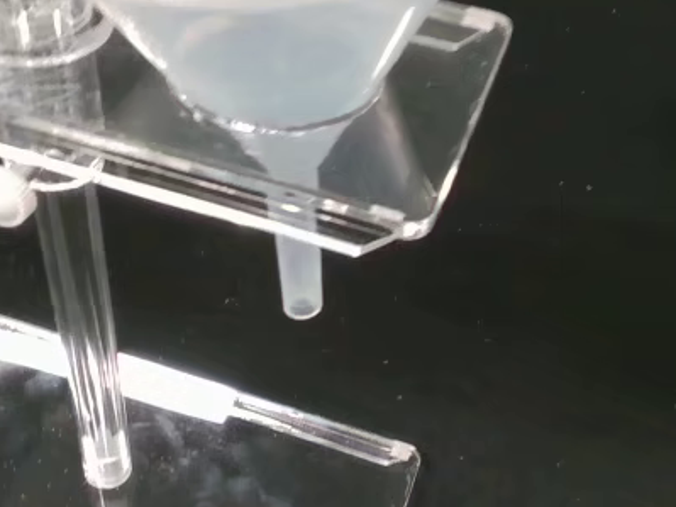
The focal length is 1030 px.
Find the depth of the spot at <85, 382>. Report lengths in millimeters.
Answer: roughly 305 mm
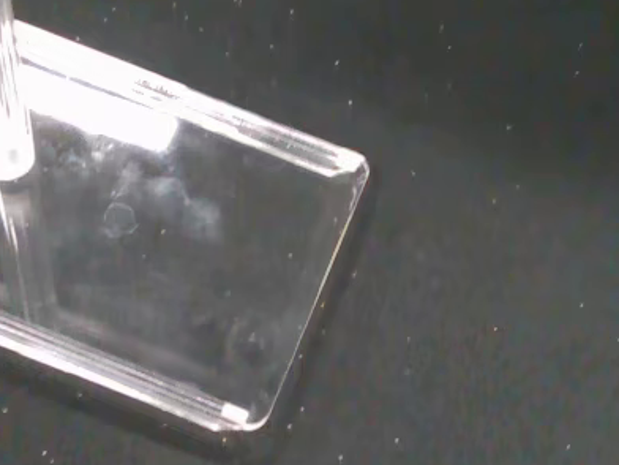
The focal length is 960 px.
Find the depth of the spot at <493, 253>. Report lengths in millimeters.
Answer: roughly 296 mm
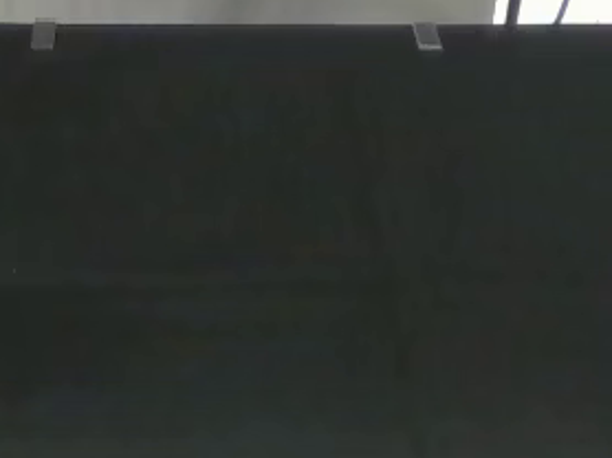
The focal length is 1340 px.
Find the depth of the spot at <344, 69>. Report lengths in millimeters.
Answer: roughly 1032 mm
